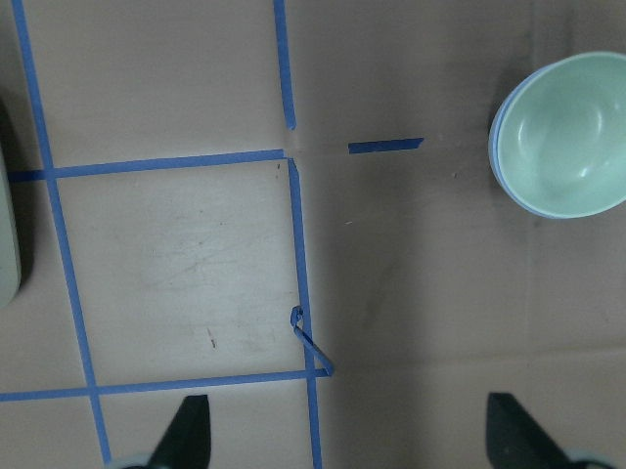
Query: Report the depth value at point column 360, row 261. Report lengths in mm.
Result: 470 millimetres
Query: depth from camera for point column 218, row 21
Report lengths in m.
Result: 0.419 metres
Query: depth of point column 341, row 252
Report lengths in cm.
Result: 46.8 centimetres
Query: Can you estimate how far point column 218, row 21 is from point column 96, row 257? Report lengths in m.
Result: 0.263 metres
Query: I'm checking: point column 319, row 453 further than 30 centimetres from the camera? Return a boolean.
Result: True
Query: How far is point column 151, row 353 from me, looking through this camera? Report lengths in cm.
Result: 48.8 centimetres
